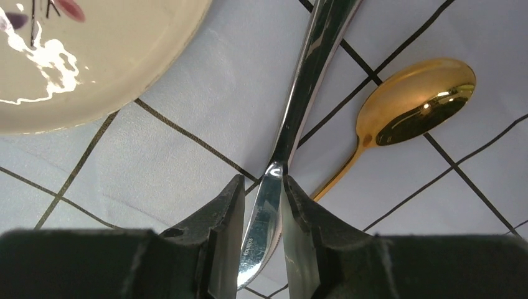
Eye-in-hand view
Would a 0.08 metres advance of the TCP along its approach vector fall short of the silver utensil?
A: Yes
B: No

B

Along the approach vector, what's the offset from the TCP to the plate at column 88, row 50 in metres?

0.022 metres.

side-to-side offset of the silver utensil from fingertips
A: 0.029 metres left
B: 0.029 metres right

B

left/right distance from the fingertips to the plate
A: 0.073 metres right
B: 0.073 metres left

B

